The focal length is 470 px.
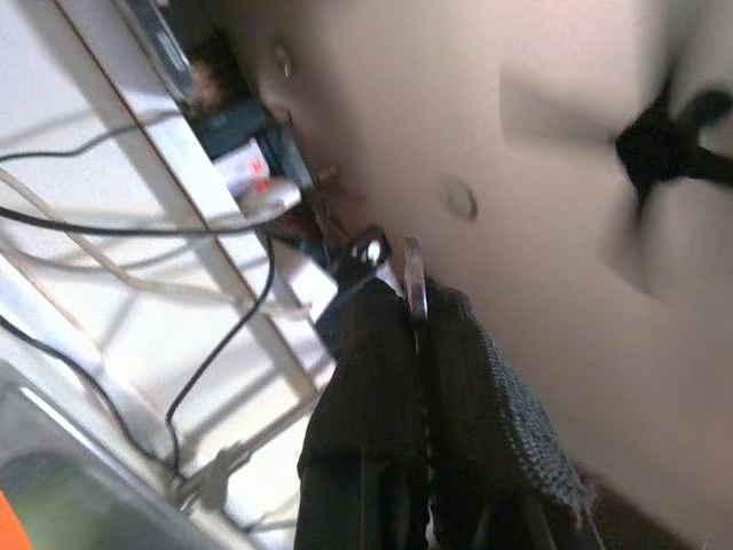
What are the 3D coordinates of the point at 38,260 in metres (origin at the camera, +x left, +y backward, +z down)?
(0.311, -0.429, -0.013)

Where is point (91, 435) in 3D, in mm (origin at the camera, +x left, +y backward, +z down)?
(259, -426, 151)

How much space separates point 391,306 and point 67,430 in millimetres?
430

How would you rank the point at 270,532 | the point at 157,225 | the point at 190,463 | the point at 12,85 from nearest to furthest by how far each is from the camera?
the point at 12,85 < the point at 157,225 < the point at 190,463 < the point at 270,532

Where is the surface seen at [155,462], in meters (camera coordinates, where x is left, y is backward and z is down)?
(0.242, -0.518, 0.213)

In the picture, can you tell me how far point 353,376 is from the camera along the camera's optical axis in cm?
6.7

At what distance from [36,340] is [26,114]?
203 millimetres

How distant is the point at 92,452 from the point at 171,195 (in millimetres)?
253

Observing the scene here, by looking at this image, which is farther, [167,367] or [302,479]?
[167,367]

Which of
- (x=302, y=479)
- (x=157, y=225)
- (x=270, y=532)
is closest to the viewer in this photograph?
(x=302, y=479)

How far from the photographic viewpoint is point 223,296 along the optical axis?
0.535 meters

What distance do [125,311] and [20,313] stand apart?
0.090 metres

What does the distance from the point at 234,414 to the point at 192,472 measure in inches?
3.19

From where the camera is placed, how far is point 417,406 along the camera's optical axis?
0.212 feet

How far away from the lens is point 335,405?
0.064 metres

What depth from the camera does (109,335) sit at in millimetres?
484

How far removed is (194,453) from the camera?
567 millimetres

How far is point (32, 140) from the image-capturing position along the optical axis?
0.400 metres

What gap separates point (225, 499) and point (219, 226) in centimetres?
29.5

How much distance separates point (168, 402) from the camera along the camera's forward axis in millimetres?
540

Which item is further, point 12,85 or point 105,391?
point 105,391

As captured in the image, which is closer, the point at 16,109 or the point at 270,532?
the point at 16,109

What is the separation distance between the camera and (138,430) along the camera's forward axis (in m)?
0.508
